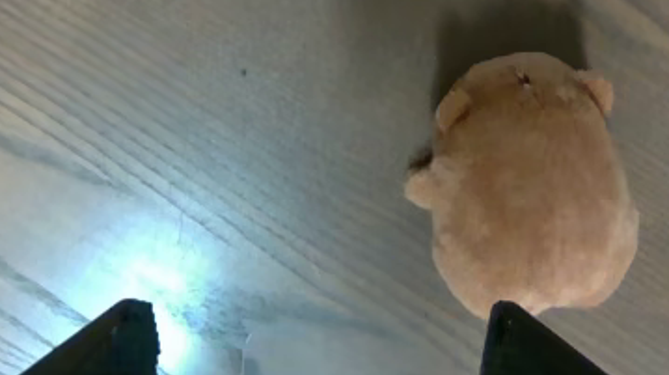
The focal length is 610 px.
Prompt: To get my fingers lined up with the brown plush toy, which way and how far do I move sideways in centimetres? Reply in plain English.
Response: 7.6 centimeters to the right or so.

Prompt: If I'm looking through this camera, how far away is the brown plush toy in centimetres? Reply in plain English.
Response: Its depth is about 22.0 centimeters.

